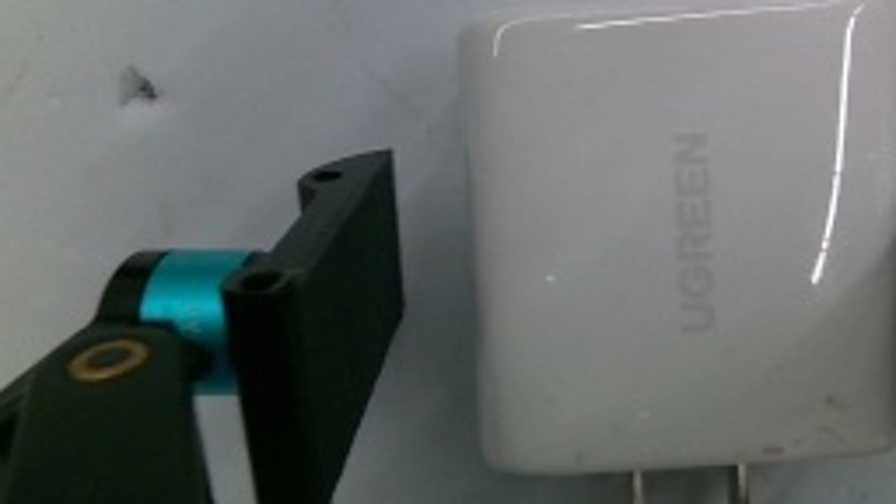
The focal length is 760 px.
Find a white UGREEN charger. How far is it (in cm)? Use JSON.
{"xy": [684, 124], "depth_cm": 7.9}
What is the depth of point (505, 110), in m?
0.08
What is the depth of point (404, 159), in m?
0.10
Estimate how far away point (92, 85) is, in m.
0.10
